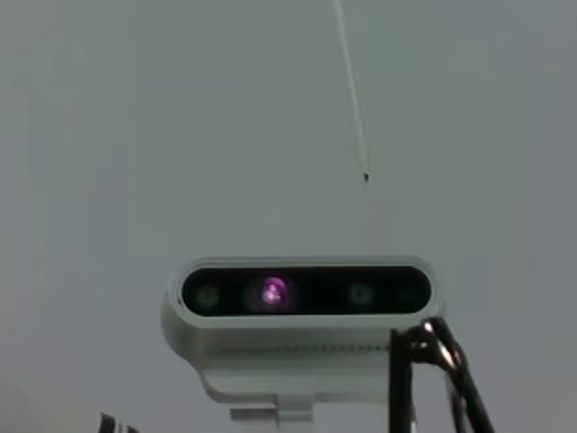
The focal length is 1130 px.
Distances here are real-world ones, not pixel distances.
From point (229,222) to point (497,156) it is 205 millimetres.
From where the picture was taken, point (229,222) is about 841 millimetres away.
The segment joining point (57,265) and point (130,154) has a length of 98 millimetres.
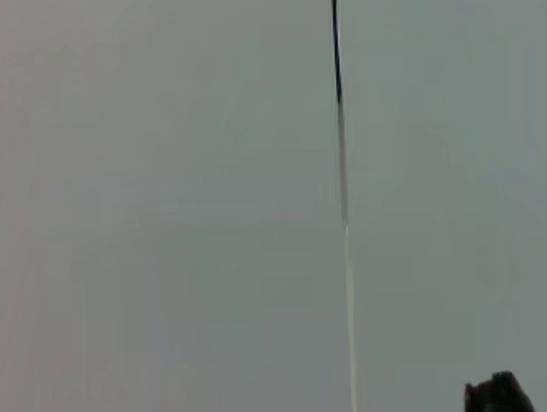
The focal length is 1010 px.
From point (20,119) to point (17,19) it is 73 millimetres.
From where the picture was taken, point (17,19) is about 726 millimetres away.
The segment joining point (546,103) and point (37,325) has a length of 397 millimetres.
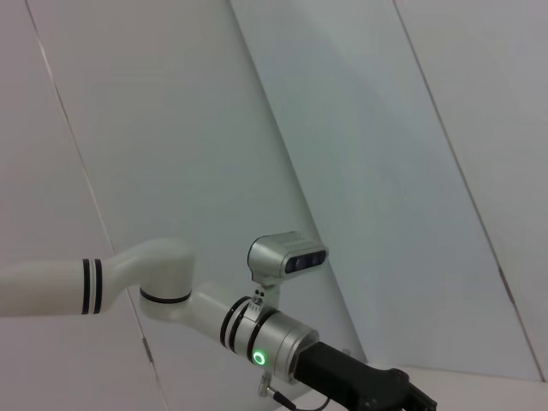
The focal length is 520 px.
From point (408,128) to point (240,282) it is 453 millimetres.
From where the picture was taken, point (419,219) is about 869 millimetres away.
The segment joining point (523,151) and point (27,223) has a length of 791 millimetres.
